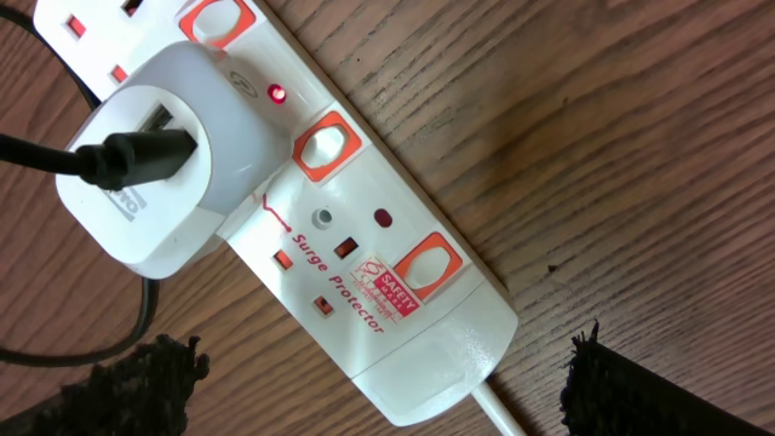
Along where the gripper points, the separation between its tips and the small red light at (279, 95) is 64 mm.
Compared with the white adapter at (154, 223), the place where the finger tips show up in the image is lower.
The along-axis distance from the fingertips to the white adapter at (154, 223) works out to 27 mm.
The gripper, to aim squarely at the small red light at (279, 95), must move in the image up.
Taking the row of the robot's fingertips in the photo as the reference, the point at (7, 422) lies below it.
